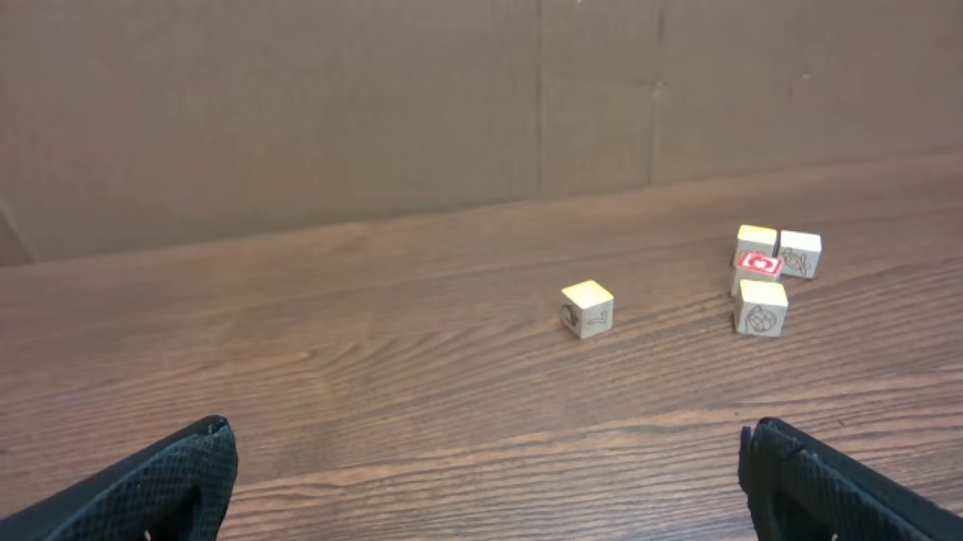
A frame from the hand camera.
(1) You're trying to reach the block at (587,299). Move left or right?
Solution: right
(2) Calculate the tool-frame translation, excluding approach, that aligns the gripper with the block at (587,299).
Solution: 3.1 inches to the right, 4.4 inches down
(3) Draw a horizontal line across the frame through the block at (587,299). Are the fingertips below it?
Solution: yes
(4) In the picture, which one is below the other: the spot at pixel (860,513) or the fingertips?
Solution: the spot at pixel (860,513)
